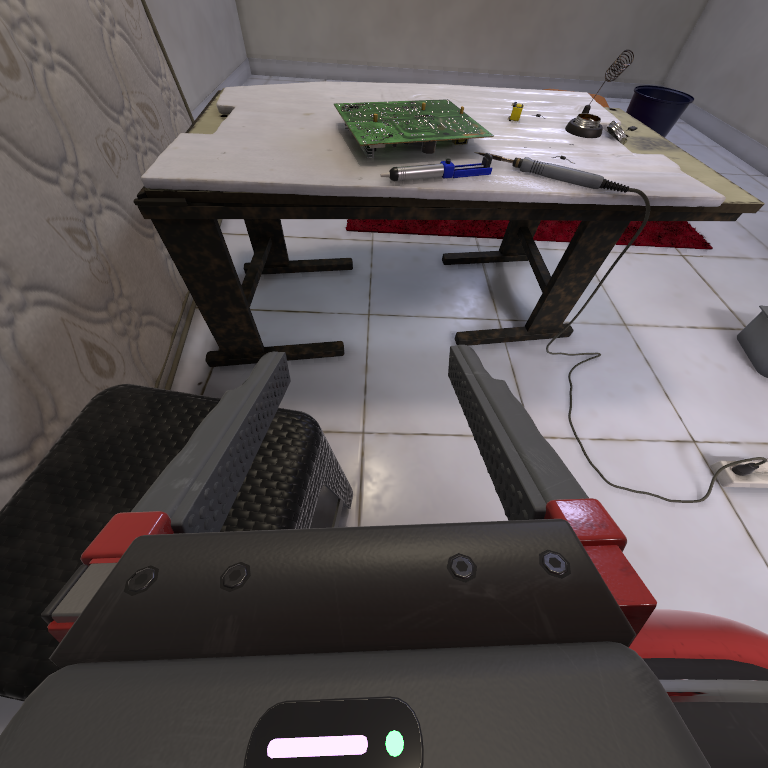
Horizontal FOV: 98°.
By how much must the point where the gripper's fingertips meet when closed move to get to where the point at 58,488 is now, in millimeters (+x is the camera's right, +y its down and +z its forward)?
(-338, 121, 183)

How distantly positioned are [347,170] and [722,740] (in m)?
0.804

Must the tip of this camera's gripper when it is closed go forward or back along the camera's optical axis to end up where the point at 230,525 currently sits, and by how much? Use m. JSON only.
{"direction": "forward", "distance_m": 0.170}

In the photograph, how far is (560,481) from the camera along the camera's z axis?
0.083 meters

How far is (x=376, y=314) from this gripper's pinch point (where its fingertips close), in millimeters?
863

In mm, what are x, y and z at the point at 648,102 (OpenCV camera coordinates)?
(1338, -1424, 1672)

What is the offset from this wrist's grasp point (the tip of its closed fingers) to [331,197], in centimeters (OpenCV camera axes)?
(-7.6, -28.9, 36.3)

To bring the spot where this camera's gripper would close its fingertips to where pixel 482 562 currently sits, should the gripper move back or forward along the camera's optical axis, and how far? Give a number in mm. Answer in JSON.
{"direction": "back", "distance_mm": 113}

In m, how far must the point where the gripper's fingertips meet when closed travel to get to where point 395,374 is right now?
0.710

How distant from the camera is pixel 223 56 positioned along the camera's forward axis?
2.007m

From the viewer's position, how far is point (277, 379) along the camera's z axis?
0.149 meters

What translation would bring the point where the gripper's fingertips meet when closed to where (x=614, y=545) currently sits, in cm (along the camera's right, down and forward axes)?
(5.5, 4.4, -10.0)

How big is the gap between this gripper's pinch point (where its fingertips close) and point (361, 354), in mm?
749

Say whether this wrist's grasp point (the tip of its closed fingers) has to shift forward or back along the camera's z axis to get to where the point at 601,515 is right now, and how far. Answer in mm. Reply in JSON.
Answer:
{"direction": "back", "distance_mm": 96}

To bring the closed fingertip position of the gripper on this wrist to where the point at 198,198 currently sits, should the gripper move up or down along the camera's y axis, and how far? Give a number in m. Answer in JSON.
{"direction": "up", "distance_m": 0.282}

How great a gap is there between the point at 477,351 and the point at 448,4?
2.667 meters

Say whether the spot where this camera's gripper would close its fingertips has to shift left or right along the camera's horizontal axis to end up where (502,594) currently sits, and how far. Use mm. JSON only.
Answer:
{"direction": "right", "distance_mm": 26}

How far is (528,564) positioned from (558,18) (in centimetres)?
344.9

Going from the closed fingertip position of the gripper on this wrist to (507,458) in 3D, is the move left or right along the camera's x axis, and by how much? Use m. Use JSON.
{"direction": "right", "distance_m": 0.042}

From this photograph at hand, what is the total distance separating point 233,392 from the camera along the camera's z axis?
127 millimetres
